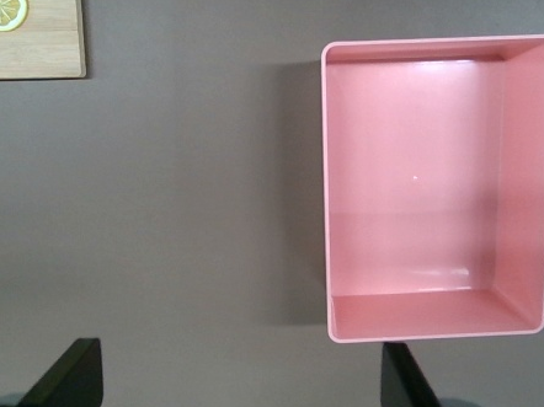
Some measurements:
**Question:** Guess how far the spot at (x=410, y=205) is from the lens.
**Answer:** 23.6 inches.

**Question:** Guess how far the spot at (x=513, y=148) is from the lens.
**Answer:** 22.1 inches.

**Question:** Guess how far the spot at (x=264, y=54) is from the lens.
**Answer:** 22.0 inches.

**Question:** Guess how far the spot at (x=488, y=239) is from the lens.
**Answer:** 24.0 inches.

**Question:** Guess how far the spot at (x=536, y=320) is from the lens.
**Answer:** 21.2 inches.

